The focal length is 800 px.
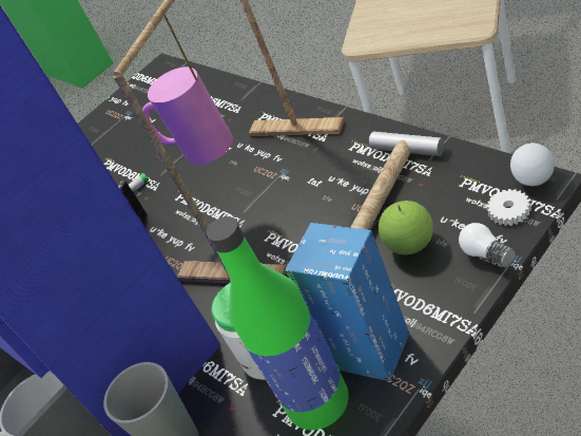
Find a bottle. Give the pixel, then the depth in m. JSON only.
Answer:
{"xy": [279, 333], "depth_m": 0.795}

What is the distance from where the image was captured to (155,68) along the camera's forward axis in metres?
1.589

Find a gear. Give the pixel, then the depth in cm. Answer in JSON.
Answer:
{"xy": [511, 213], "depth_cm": 102.6}

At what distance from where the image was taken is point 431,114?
2.676 metres

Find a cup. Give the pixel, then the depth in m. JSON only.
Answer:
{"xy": [159, 423], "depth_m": 0.884}

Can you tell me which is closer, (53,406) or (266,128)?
(53,406)

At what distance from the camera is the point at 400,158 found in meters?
1.150

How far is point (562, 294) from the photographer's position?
6.658ft

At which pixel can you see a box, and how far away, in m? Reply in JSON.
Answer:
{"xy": [350, 299], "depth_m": 0.826}

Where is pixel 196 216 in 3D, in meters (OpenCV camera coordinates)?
(-0.120, -0.002, 1.039)

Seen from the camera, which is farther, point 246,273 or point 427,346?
point 427,346

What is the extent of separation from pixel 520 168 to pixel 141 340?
521mm

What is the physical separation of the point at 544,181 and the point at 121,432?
2.012ft

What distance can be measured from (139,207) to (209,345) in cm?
31.8

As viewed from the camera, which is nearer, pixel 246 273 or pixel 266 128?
pixel 246 273

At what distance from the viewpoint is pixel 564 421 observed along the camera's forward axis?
1799 millimetres

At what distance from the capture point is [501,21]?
8.178 feet

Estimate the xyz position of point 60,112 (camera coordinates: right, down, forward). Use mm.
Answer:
(-218, -101, 778)

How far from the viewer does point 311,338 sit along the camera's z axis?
0.834 metres

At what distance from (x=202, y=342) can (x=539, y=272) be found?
1.320m

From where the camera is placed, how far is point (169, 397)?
88.4cm
